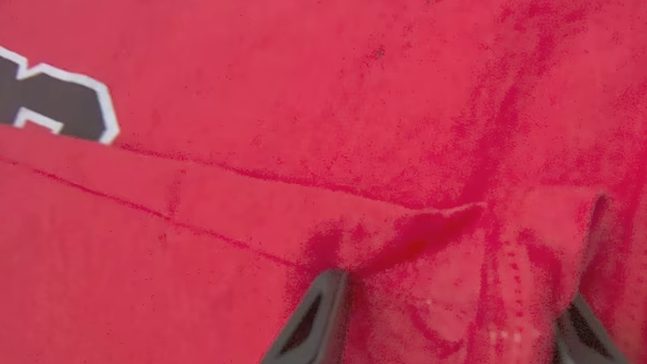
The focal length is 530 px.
Which sits in front relative to the camera, the spot at pixel (543,305) or the spot at pixel (311,141)? Answer: The spot at pixel (543,305)
Checking: how far is the spot at pixel (350,227) from the spot at pixel (296,169)? No need to be exact. Answer: 2cm
Less than 9cm between the lens and the spot at pixel (270,170)? Reply YES or NO. Answer: NO
Give me the range from the camera to the spot at pixel (350,227). No need to be exact. Answer: 11cm
Okay, how far behind the spot at pixel (163,300) does the spot at pixel (117,127) sit? No need to be exact. Answer: 3cm
From where this photo was taken, how far away is the spot at pixel (296,169)? No need to be exact. Answer: 13cm
